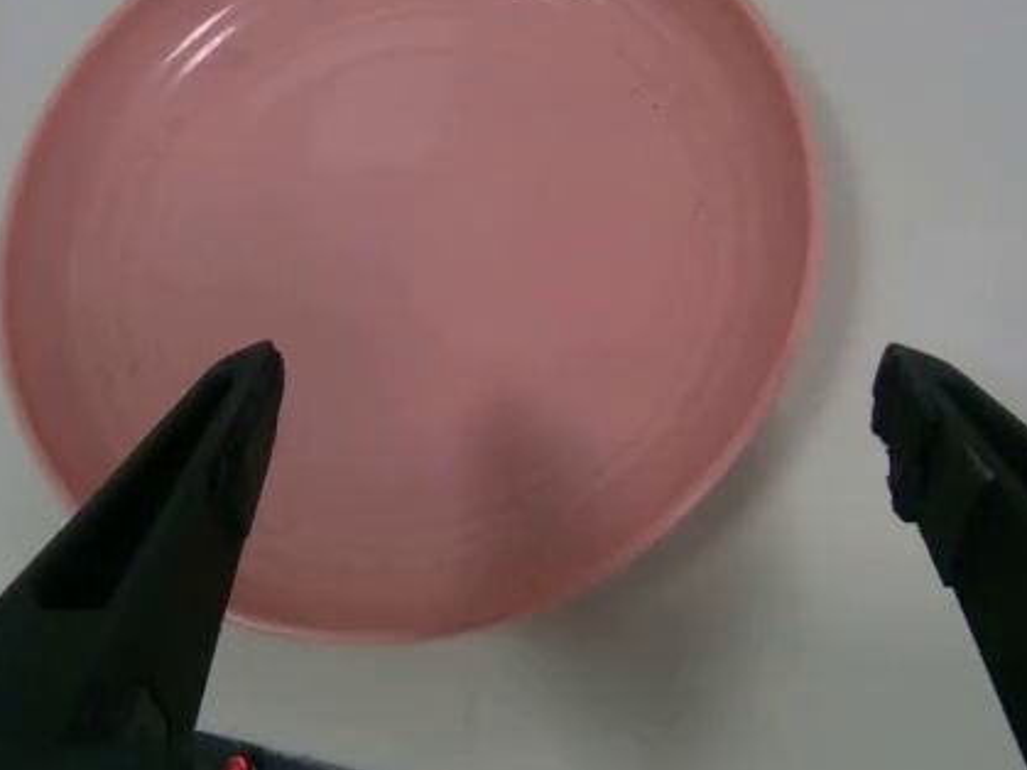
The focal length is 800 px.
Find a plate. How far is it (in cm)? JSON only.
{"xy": [430, 163], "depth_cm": 18.6}
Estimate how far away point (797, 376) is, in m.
0.160
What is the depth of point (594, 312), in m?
0.169
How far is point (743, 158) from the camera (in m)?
0.156
